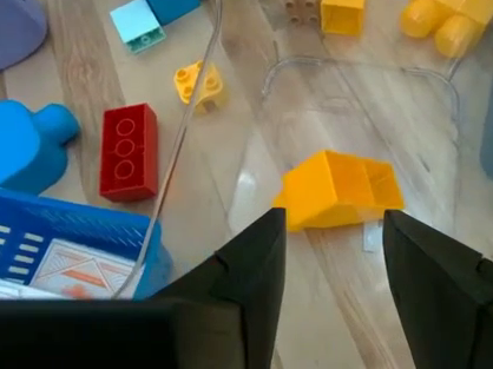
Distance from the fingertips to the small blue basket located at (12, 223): 22.1 cm.
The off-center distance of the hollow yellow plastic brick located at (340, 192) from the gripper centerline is 1.0 cm right.
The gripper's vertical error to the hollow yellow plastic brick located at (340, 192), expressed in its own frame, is 3.1 cm down.
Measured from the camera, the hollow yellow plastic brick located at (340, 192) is 20.1 cm away.
